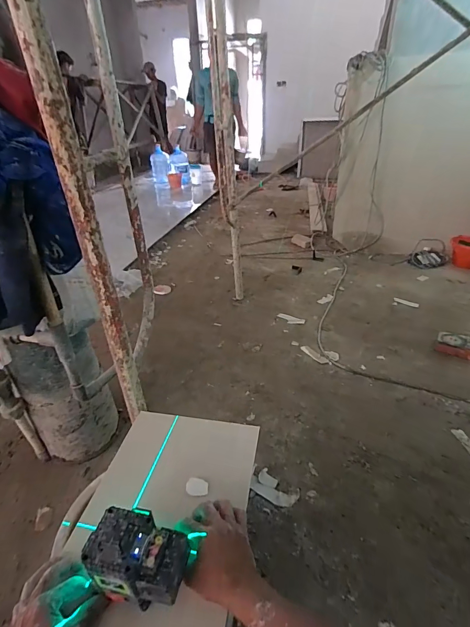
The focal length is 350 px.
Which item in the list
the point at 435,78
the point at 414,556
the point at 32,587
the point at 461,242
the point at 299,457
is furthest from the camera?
the point at 461,242

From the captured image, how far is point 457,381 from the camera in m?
1.447

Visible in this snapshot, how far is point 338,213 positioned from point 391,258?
53.5 centimetres

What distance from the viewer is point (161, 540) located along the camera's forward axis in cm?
47.8

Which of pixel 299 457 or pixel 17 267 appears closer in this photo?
pixel 17 267

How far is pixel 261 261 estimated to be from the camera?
2.584 m

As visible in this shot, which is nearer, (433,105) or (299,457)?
(299,457)

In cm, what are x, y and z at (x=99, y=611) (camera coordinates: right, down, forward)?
(-19.0, 41.7, 48.4)

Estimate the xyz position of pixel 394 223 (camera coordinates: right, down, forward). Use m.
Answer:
(1.205, -0.683, 2.613)

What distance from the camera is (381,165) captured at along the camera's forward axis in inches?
95.12

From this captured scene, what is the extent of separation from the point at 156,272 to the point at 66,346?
1.775 meters

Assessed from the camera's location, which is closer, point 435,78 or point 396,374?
point 396,374

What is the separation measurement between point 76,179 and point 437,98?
2465mm

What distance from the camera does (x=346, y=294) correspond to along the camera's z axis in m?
2.129

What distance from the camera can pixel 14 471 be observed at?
1.148 metres

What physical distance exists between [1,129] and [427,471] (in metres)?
1.373

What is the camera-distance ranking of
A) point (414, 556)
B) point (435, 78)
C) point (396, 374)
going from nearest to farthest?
point (414, 556) → point (396, 374) → point (435, 78)

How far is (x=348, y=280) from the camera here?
2340 mm

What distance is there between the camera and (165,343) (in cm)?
174.0

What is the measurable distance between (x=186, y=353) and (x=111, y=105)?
3.877ft

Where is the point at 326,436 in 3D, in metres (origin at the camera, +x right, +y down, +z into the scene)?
(0.316, 0.425, 1.197)

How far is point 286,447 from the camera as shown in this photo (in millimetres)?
1179

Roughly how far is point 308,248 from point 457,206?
1.059 m
